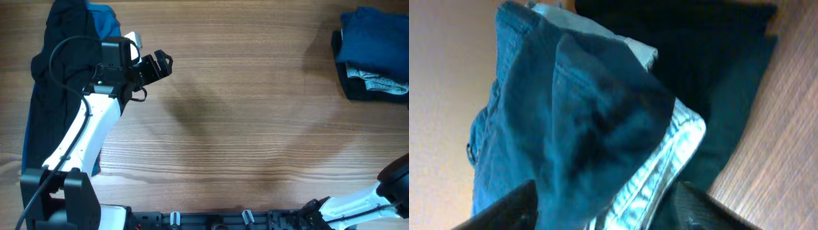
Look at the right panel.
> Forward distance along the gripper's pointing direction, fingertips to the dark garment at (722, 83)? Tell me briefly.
About 9cm.
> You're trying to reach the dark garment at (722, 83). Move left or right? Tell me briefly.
Right, I think.
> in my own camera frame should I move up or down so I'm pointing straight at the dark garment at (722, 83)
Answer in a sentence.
Move the hand up.
